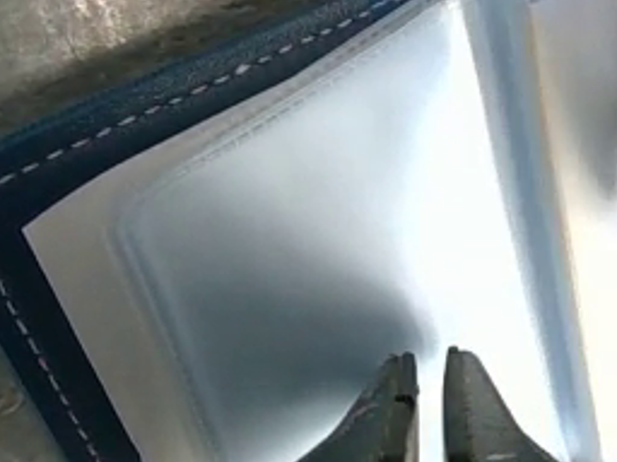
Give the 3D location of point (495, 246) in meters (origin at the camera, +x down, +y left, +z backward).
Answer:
(0.003, -0.030, -0.150)

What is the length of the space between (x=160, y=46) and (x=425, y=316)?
0.192ft

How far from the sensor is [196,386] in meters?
0.13

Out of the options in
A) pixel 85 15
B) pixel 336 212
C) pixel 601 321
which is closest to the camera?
pixel 85 15

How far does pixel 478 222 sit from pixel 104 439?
0.06 meters

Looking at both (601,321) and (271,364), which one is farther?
(601,321)

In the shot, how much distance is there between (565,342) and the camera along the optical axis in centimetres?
16.4

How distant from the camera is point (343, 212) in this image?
135 mm

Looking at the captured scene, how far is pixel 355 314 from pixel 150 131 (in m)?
0.04

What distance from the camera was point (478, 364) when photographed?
0.448 feet

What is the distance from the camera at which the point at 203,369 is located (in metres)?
0.13

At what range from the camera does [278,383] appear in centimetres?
13.9

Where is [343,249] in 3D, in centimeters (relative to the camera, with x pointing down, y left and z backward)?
(0.3, -0.5, -13.7)

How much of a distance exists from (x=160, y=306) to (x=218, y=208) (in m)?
0.01

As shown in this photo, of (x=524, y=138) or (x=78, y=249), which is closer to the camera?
(x=78, y=249)

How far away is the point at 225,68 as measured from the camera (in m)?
0.12

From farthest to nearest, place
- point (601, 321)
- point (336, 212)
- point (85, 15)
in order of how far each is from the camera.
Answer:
point (601, 321)
point (336, 212)
point (85, 15)

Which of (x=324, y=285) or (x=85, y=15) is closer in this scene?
(x=85, y=15)

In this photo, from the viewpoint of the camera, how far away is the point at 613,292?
163 mm

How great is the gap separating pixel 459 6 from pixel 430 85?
0.040 feet

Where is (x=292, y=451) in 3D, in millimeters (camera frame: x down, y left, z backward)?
(33, 2, -144)

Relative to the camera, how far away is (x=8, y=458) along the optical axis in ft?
0.42
